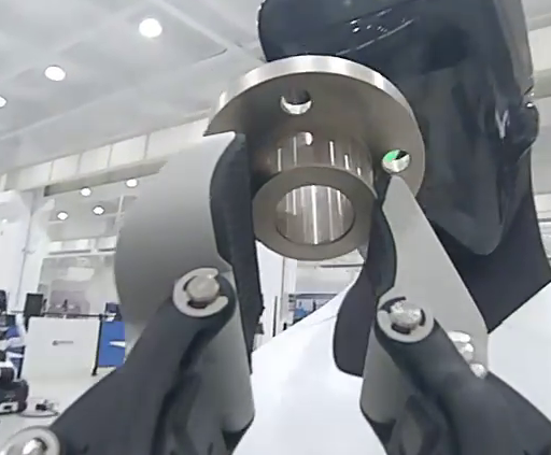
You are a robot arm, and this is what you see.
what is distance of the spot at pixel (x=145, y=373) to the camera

About 0.3 feet from the camera.

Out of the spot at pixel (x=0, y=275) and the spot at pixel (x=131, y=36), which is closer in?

The spot at pixel (x=131, y=36) is closest.

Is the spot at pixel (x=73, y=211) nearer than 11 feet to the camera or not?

Nope.

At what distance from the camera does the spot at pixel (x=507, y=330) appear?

Depth: 1.0 feet.

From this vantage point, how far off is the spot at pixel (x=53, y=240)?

The camera is 22.8 feet from the spot at pixel (x=53, y=240).

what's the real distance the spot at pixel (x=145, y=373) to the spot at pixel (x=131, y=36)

About 17.5 feet, straight-line.

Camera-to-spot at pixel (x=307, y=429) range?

Its depth is about 0.9 feet.

